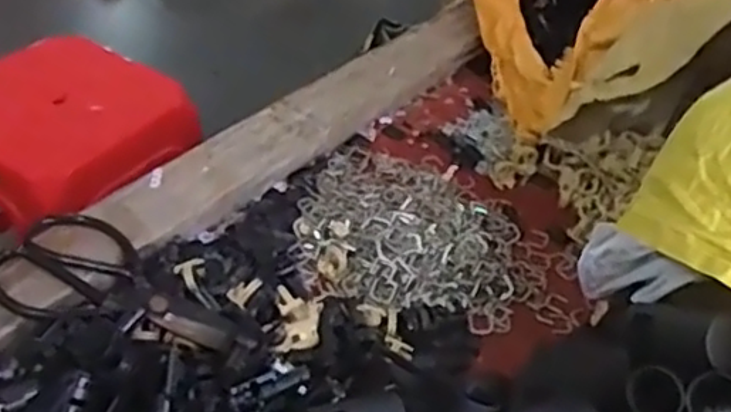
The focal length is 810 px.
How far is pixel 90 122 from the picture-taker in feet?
3.969

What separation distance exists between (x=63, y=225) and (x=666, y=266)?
43.4 cm

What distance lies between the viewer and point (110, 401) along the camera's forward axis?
515 millimetres

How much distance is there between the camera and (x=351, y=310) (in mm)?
610

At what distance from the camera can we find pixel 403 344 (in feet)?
1.953

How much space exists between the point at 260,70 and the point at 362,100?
144.7cm

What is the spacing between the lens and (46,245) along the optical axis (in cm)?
60.8

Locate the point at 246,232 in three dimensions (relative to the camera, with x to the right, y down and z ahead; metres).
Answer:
(-0.099, 0.022, 0.675)

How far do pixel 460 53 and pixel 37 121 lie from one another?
0.632 metres

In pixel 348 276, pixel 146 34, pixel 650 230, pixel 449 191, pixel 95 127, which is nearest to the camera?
pixel 650 230

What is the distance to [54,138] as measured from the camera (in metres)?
1.177

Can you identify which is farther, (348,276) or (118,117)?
(118,117)

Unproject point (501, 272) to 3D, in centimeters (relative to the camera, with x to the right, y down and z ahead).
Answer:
(11.0, 5.3, 65.6)

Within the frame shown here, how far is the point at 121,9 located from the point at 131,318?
1.971m

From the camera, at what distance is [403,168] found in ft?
2.514

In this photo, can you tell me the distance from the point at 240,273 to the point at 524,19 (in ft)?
1.457

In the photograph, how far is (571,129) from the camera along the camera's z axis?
2.652 feet

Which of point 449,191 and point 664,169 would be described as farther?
point 449,191

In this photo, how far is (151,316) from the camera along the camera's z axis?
55.9 centimetres

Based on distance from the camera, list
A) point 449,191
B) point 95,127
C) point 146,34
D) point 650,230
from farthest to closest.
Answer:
point 146,34, point 95,127, point 449,191, point 650,230

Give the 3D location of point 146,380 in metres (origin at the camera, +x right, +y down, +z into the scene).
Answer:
(-0.141, 0.113, 0.524)

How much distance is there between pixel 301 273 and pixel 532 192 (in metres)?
0.241

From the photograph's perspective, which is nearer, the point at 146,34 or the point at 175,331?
the point at 175,331
